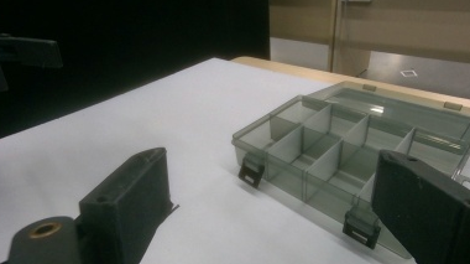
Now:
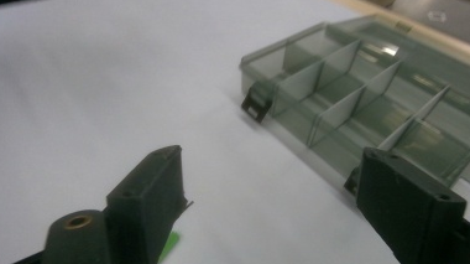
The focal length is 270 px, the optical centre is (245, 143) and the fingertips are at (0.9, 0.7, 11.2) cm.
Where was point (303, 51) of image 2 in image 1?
[286, 121]
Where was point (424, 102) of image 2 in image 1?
[397, 144]
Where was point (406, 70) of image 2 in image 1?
[376, 120]
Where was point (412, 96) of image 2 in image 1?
[389, 141]
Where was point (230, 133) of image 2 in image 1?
[232, 201]
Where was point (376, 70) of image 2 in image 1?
[353, 125]
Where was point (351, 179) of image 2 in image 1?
[347, 222]
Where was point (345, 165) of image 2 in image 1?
[339, 212]
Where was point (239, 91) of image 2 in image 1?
[235, 163]
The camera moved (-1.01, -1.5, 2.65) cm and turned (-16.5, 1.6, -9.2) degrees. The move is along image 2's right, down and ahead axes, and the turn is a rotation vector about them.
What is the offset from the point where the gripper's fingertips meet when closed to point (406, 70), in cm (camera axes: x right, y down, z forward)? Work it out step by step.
In image 1: (376, 120)
Lens distortion: small
Corrected for the turn = (376, 120) rotated by (16.5, -1.6, 9.2) degrees = (382, 61)
Shift in x = 382 − 406 = -24 px
Pixels from centre = 382 − 245 = 137 px
Depth = (focal length × move right − pixels from centre × move ahead) / shift = (270 × (-1.01) − 137 × 2.65) / (-24) = (-272.7 − 363.05) / (-24) = -635.75 / (-24) = 26.5 cm
Right of the camera ≈ 15.9 cm
Down from the camera ≈ -7.3 cm
Offset = (right, down, depth) − fingertips = (15.9, -7.3, 26.5) − (0.9, 0.7, 11.2) = (15.0, -8.0, 15.3) cm
Is that point where the fingertips would close? no
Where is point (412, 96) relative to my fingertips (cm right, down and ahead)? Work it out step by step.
In image 1: (389, 141)
Lens distortion: small
Corrected for the turn = (389, 141) rotated by (16.5, -1.6, 9.2) degrees = (389, 85)
Shift in x = 389 − 412 = -23 px
Pixels from centre = 389 − 245 = 144 px
Depth = (focal length × move right − pixels from centre × move ahead) / shift = (270 × (-1.01) − 144 × 2.65) / (-23) = (-272.7 − 381.6) / (-23) = -654.3 / (-23) = 28.4 cm
Right of the camera ≈ 17.7 cm
Down from the camera ≈ -5.1 cm
Offset = (right, down, depth) − fingertips = (17.7, -5.1, 28.4) − (0.9, 0.7, 11.2) = (16.8, -5.8, 17.2) cm
Is that point where the fingertips would close? no
